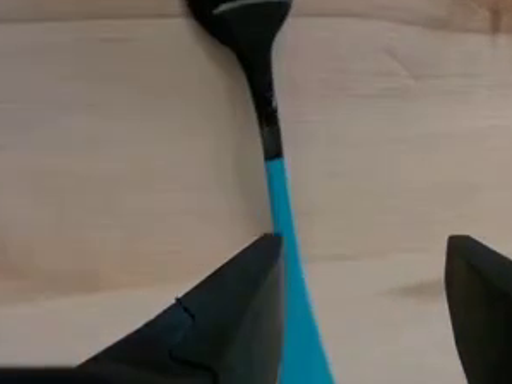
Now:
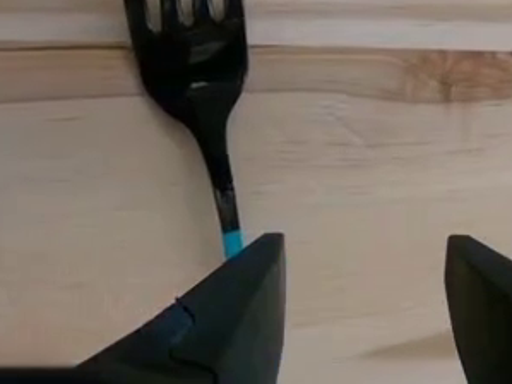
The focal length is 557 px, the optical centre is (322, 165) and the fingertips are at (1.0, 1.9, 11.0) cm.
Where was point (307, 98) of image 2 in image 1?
[353, 24]
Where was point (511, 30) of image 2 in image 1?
out of view
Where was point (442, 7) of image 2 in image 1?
out of view
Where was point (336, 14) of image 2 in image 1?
out of view
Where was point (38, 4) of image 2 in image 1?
out of view
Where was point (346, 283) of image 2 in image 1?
[385, 218]
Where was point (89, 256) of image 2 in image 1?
[137, 183]
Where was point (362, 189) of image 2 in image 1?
[405, 122]
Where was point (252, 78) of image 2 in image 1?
[298, 2]
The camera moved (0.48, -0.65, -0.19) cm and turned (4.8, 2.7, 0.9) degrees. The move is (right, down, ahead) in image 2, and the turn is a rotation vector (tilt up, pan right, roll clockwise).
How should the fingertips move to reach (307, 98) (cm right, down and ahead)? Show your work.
Match in image 1: (353, 24)
Lens distortion: small
Without the rotation = (353, 24) rotated by (-4.8, -2.7, -0.9) degrees = (325, 73)
Disparity in y = 73 - 98 = -25 px
Pixels from centre = 73 - 165 = -92 px
Depth = (focal length * move down - pixels from centre * move ahead) / disparity = (557 * (-0.65) - (-92) * (-0.19)) / (-25) = (-362.05 - 17.48) / (-25) = -379.53 / (-25) = 15.2 cm
Right of the camera = (x - centre x) * depth / focal length = (307 - 322) * 15.2 / 557 = -0.4 cm
Down from the camera = (y - centre y) * depth / focal length = (98 - 165) * 15.2 / 557 = -1.8 cm
Offset = (right, down, depth) - fingertips = (-0.4, -1.8, 15.2) - (1.0, 1.9, 11.0) = (-1.4, -3.7, 4.2) cm
Between the fingers? no
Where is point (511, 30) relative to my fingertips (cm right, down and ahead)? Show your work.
Match in image 1: out of view, so can't triangulate
Estimated depth ≈ 16.3 cm
Right of the camera = (x - centre x) * depth / focal length = (511 - 322) * 16.3 / 557 = 5.5 cm
Down from the camera = (y - centre y) * depth / focal length = (30 - 165) * 16.3 / 557 = -4.0 cm
Offset = (right, down, depth) - fingertips = (5.5, -4.0, 16.3) - (1.0, 1.9, 11.0) = (4.5, -5.9, 5.3) cm
Between the fingers? no
